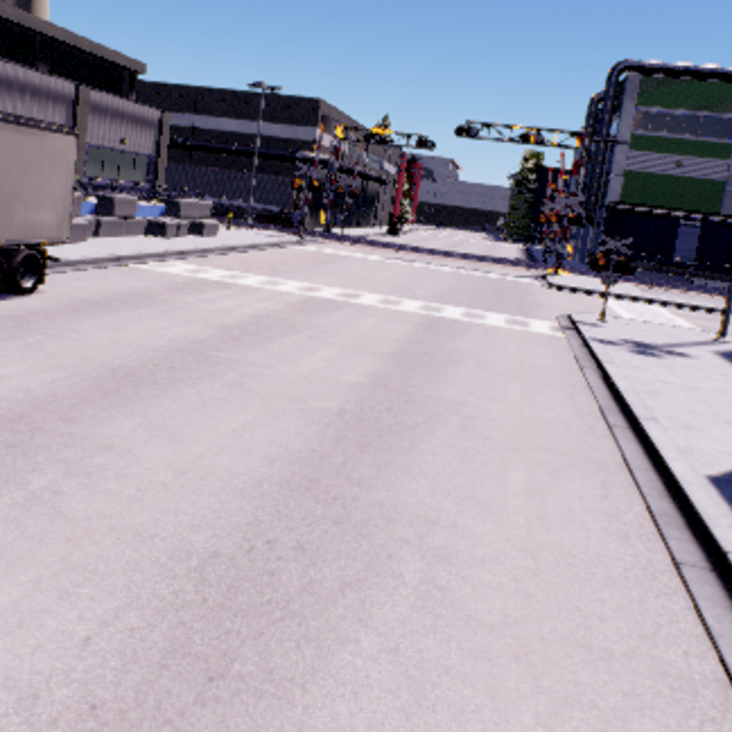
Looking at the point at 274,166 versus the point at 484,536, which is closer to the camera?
the point at 484,536

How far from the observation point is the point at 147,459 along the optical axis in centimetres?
823

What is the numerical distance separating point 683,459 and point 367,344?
7826mm

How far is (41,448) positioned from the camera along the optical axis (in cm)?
809

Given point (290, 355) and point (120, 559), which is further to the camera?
point (290, 355)

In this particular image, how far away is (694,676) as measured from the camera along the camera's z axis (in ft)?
19.1

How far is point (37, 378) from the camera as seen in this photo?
34.6 ft

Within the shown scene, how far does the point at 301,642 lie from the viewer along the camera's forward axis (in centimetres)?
545

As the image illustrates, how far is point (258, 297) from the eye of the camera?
69.9 feet

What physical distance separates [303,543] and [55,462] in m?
2.97

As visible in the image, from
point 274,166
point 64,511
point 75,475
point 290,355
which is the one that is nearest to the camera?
point 64,511

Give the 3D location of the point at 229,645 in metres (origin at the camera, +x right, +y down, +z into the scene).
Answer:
(-0.97, 1.91, 5.29)

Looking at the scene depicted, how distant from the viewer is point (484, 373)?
50.0 feet

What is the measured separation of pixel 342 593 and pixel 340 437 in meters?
3.91

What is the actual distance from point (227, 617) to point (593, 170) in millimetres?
55802

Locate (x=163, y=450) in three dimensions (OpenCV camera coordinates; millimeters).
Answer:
(-2395, 944, 8562)

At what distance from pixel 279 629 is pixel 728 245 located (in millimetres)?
51327

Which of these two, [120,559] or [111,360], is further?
[111,360]

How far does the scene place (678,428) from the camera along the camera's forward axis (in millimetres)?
12024

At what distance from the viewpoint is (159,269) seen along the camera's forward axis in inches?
954

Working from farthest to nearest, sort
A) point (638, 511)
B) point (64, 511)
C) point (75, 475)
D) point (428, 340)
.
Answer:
point (428, 340) > point (638, 511) > point (75, 475) > point (64, 511)

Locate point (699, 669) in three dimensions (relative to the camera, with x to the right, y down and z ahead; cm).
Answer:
(252, 226, 593)

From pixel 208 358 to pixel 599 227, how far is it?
48720 mm
